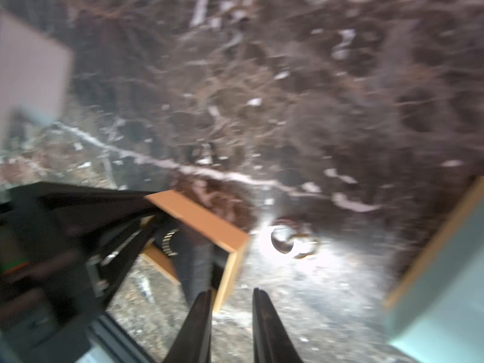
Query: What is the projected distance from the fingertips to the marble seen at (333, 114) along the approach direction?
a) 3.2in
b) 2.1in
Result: b
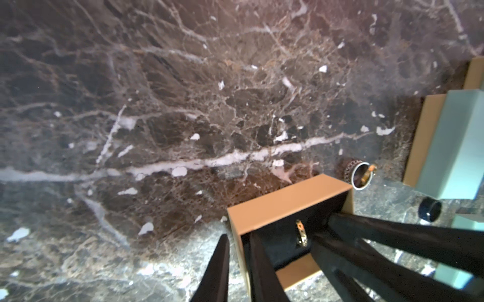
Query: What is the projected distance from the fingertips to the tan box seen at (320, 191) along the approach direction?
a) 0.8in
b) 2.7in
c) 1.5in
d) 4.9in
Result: a
